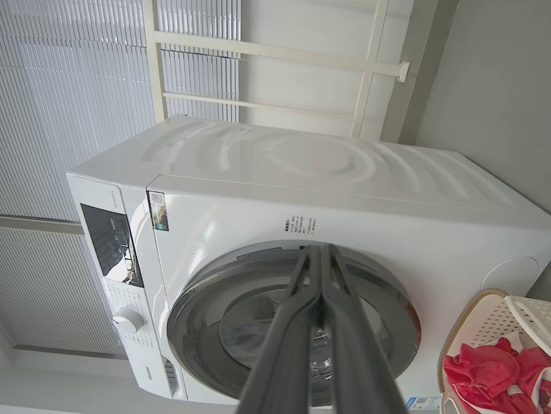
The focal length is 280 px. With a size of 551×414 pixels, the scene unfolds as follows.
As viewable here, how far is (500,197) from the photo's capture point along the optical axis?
519 millimetres

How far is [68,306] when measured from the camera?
234.5cm

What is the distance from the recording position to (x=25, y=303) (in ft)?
7.772

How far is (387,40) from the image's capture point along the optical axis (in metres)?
1.280

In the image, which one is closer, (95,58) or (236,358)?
(236,358)

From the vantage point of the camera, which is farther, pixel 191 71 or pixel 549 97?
pixel 191 71

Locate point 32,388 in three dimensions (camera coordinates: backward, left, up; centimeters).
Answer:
(-232.1, 197.2, -147.1)

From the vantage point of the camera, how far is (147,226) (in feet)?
1.559

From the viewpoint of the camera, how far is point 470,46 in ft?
2.823

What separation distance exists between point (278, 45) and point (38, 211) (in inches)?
71.62

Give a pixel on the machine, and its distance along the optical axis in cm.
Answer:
(318, 167), 58.2 cm

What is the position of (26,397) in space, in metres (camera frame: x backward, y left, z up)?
(-2.239, 1.963, -1.493)

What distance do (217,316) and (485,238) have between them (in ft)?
1.646

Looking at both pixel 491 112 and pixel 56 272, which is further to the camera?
pixel 56 272

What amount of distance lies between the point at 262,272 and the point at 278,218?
9.5 centimetres

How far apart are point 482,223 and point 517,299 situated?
0.133 metres

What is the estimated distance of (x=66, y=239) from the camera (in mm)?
2040

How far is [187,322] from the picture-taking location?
20.62 inches
